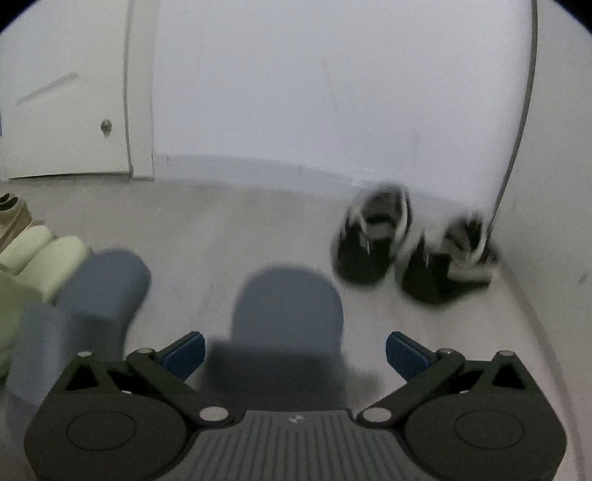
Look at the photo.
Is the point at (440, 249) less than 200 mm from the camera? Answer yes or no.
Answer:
no
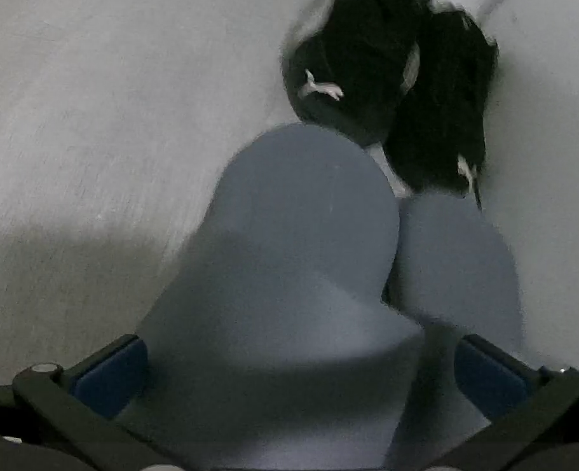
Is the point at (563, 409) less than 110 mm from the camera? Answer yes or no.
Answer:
yes
